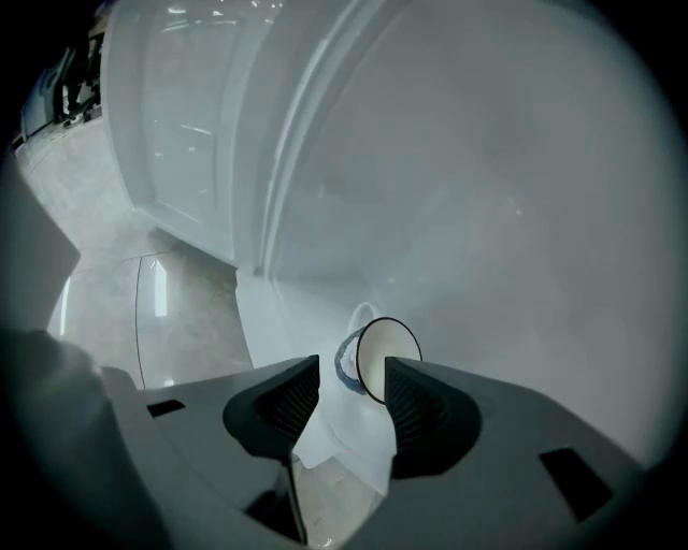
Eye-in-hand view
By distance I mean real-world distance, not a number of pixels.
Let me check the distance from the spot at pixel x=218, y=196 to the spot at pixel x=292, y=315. Looks like 17.6 cm.
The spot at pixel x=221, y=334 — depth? It's 20.5 cm away.
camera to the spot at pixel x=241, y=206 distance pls Somewhere near 14.0 cm.
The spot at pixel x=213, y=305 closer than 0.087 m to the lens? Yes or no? No.
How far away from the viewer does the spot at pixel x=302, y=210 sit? 15.0 cm or so.
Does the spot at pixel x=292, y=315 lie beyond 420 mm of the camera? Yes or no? No.
